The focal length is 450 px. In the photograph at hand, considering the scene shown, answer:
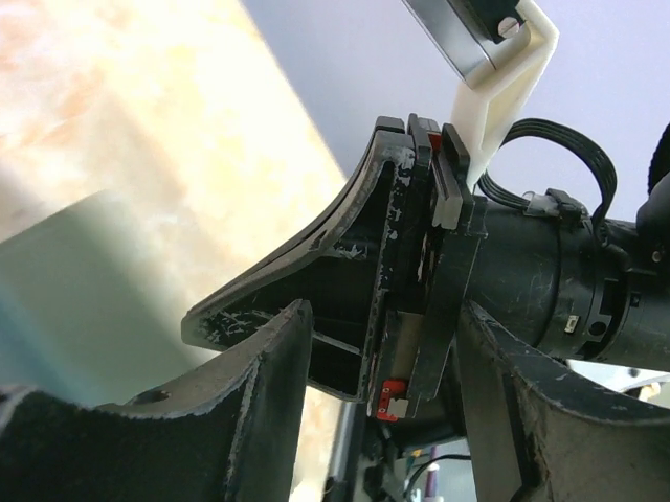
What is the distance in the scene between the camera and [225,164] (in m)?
0.32

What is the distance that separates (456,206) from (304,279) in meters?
0.07

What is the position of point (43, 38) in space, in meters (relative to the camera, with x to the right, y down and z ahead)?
(-0.137, -0.101, 0.227)

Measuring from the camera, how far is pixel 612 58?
1.478ft

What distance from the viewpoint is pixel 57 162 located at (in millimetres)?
209

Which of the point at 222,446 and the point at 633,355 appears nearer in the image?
the point at 222,446

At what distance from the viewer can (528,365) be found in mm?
87

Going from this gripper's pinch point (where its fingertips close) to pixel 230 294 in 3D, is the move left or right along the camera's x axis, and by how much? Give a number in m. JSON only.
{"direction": "left", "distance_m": 0.056}

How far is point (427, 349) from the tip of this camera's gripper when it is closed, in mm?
21

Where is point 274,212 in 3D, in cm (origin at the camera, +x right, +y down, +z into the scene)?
(-4.5, -2.9, 35.5)

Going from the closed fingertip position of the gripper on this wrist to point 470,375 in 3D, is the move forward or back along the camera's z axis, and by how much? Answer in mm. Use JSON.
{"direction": "back", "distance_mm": 36}

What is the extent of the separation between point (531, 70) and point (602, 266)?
73mm

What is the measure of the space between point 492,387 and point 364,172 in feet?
0.26

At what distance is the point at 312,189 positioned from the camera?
0.43 meters

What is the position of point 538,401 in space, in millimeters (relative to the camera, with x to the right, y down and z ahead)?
(31, 23, 67)

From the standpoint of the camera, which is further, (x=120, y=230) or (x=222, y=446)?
(x=120, y=230)

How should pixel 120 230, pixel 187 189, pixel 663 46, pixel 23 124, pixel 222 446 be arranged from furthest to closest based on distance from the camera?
pixel 663 46 → pixel 187 189 → pixel 120 230 → pixel 23 124 → pixel 222 446

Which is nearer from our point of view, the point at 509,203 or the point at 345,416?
the point at 509,203

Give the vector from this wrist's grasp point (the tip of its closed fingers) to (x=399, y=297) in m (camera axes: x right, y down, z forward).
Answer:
(0.006, -0.004, 0.003)

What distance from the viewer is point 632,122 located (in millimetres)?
482

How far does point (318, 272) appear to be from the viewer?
0.17 meters

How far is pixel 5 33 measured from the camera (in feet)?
0.69

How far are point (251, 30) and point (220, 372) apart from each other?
0.43 meters

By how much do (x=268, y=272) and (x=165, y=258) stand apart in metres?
0.09

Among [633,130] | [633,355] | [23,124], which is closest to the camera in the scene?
[633,355]

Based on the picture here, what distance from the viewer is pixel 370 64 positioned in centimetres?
50.5

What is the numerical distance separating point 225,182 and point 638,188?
0.49 meters
